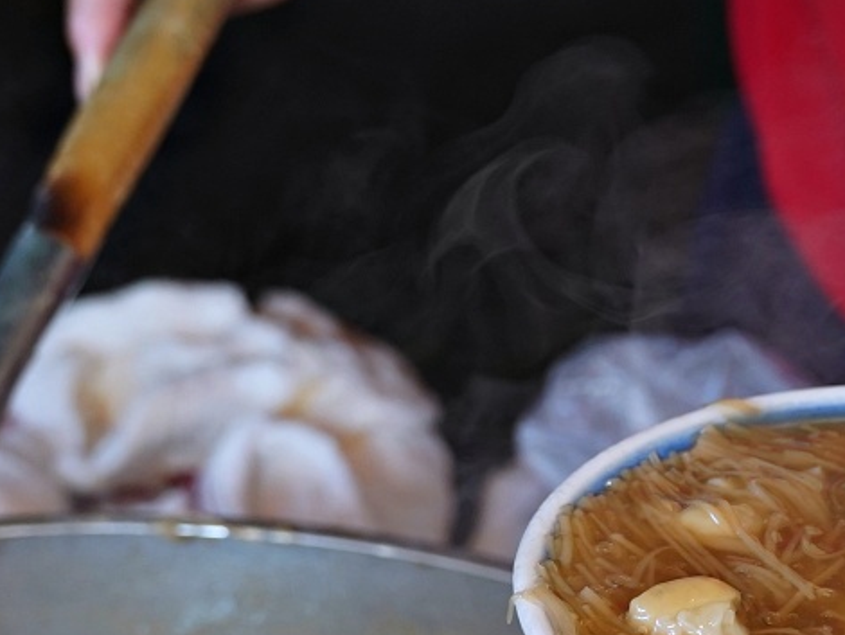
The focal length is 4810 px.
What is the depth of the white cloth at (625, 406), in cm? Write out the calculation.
Endpoints: (470, 544), (780, 362)
Real size ≈ 10.9 cm
Size in pixels = √((780 − 470)² + (544 − 362)²) = 359 px
Depth = focal length × real size ÷ size in pixels = 4810 × 10.9 ÷ 359 = 146.0 cm
